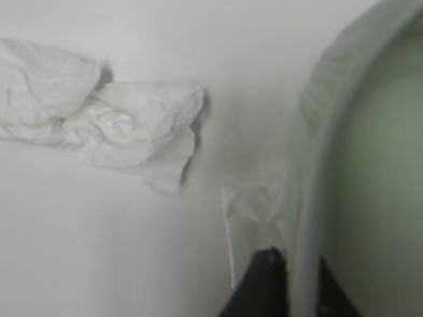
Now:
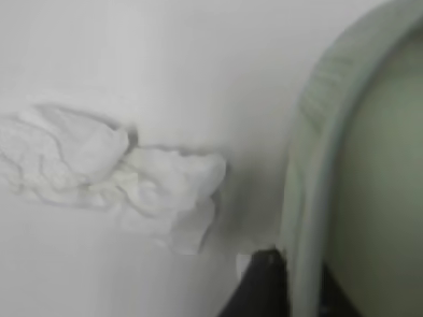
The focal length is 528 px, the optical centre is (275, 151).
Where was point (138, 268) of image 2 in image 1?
[118, 208]
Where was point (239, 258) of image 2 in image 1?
[224, 191]
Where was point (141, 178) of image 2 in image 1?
[115, 112]
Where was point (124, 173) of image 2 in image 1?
[97, 108]
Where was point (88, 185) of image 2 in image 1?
[61, 120]
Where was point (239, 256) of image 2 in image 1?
[224, 189]
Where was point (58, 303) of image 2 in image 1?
[37, 247]
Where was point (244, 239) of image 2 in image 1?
[230, 173]
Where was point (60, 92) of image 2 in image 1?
[27, 26]
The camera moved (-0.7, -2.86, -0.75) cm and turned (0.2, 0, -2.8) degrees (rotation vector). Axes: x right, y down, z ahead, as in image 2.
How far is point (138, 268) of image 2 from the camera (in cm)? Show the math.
Same point in image 1: (118, 208)
Lens distortion: small
Without the rotation = (118, 208) rotated by (-0.2, 0, 2.8) degrees = (115, 202)
Disparity in y = 202 - 268 = -66 px
Pixels from centre = 202 - 151 = 51 px
Depth = (focal length * move down - pixels from centre * move ahead) / disparity = (528 * (-2.86) - 51 * (-0.75)) / (-66) = (-1510.08 - (-38.25)) / (-66) = -1471.83 / (-66) = 22.3 cm
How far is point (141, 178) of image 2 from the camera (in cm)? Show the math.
Same point in image 1: (115, 112)
Lens distortion: small
Without the rotation = (115, 112) rotated by (-0.2, 0, 2.8) degrees = (117, 106)
Disparity in y = 106 - 178 = -72 px
Pixels from centre = 106 - 151 = -45 px
Depth = (focal length * move down - pixels from centre * move ahead) / disparity = (528 * (-2.86) - (-45) * (-0.75)) / (-72) = (-1510.08 - 33.75) / (-72) = -1543.83 / (-72) = 21.4 cm
